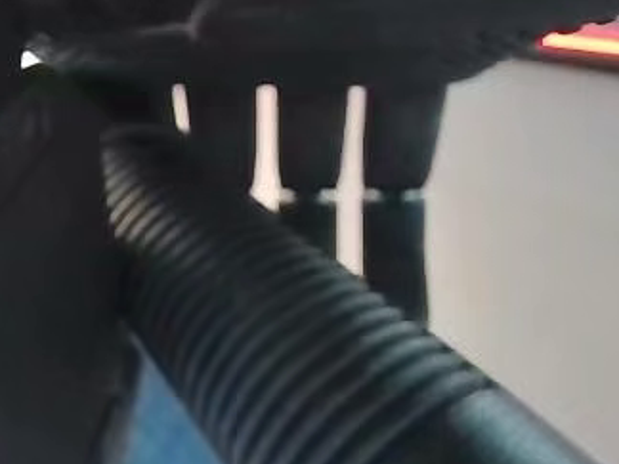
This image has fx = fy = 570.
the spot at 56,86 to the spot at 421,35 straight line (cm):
4
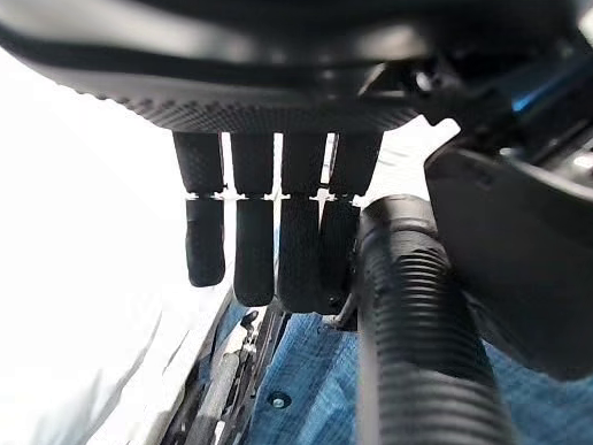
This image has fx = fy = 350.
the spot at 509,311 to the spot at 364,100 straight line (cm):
5
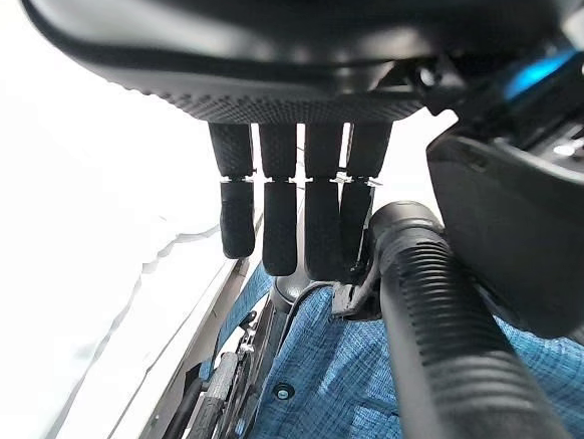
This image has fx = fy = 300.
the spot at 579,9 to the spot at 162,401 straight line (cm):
30
